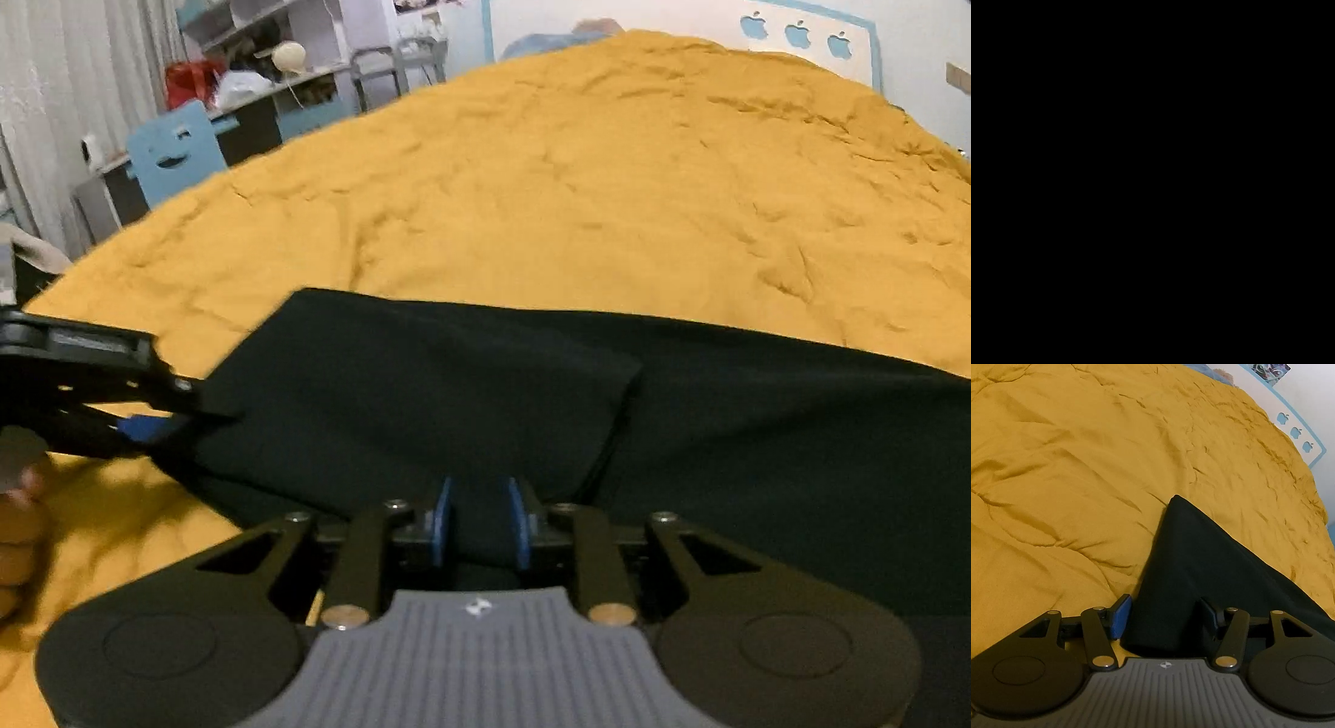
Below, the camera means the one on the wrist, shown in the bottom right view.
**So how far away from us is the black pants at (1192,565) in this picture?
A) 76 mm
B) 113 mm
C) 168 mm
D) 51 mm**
C) 168 mm

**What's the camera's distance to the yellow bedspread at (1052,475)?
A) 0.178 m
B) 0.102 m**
A) 0.178 m

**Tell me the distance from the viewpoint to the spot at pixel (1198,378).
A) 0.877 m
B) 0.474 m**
A) 0.877 m

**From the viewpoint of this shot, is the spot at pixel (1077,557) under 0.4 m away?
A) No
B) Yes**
B) Yes

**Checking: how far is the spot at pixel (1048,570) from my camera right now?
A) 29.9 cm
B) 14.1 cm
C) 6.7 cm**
B) 14.1 cm

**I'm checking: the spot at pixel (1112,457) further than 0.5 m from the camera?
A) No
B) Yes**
A) No

